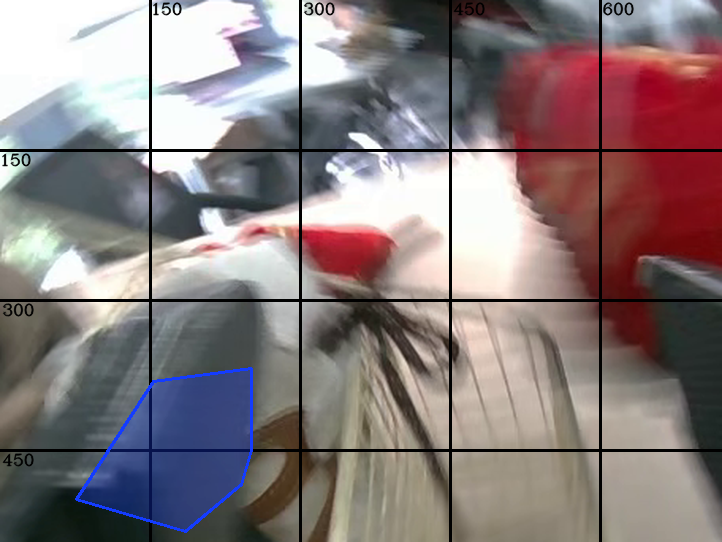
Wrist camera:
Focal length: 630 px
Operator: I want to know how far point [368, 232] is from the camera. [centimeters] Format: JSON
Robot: {"estimate_cm": 47.9}
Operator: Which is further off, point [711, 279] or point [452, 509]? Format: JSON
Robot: {"estimate": "point [452, 509]"}
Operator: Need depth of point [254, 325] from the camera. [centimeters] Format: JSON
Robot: {"estimate_cm": 10.0}
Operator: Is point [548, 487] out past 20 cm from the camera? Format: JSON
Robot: {"estimate": true}
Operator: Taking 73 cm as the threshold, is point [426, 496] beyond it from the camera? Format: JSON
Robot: {"estimate": false}
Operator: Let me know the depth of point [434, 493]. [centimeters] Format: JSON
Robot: {"estimate_cm": 29.6}
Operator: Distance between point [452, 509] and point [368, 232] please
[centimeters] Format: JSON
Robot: {"estimate_cm": 23.5}
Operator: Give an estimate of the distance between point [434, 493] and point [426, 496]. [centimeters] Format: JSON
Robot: {"estimate_cm": 0.5}
